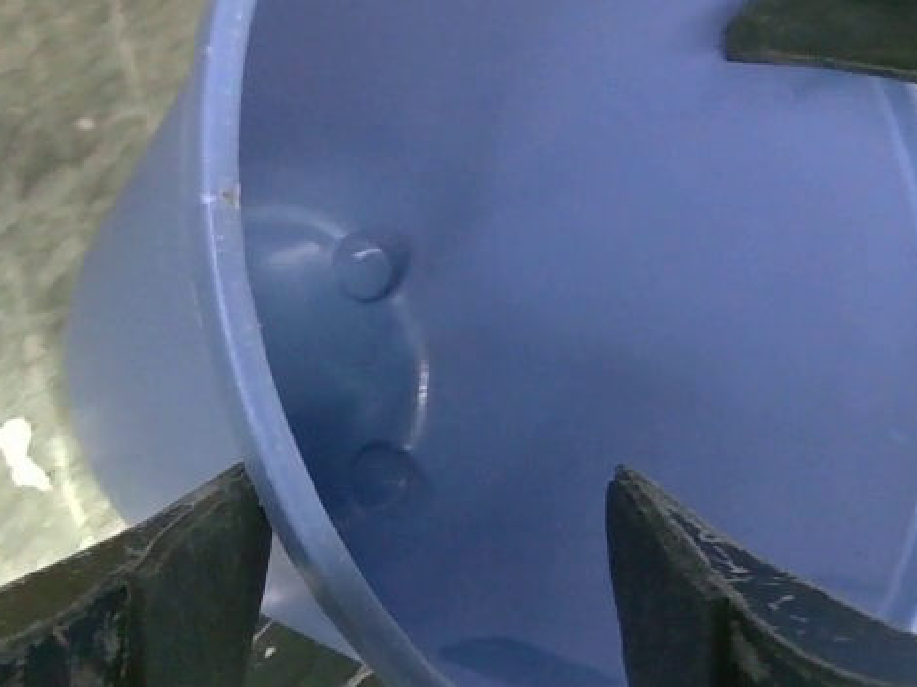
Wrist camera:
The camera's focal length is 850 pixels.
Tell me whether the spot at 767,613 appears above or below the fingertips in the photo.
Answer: below
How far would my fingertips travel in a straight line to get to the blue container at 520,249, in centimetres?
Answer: 19.2
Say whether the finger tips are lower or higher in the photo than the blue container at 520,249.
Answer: lower
